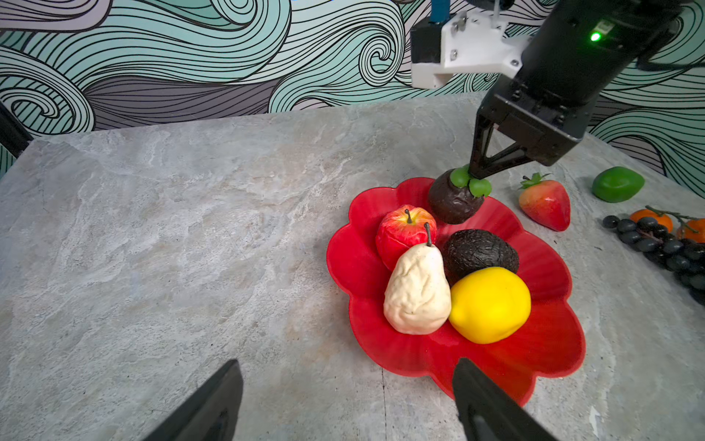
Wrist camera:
> If y counts upward from the bottom of the image, does max(y of the yellow lemon at x=490, y=297, y of the red apple at x=402, y=230) equal the y of the yellow lemon at x=490, y=297?
No.
> To find the blackish avocado at x=476, y=250 in a copy of this photo rotated 180 degrees, should you look on the right or left?
Left.
